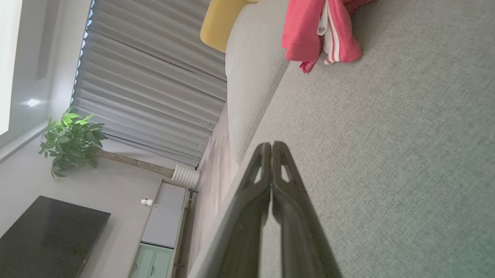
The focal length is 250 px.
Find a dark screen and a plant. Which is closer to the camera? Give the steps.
Dark screen: pixel (36, 243), depth ≈ 210.9 cm
Plant: pixel (70, 140), depth ≈ 305.1 cm
Compare the depths: 210.9 < 305.1
Closer: dark screen
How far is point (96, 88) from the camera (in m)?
3.648
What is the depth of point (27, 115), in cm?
309.9
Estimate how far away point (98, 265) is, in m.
2.264
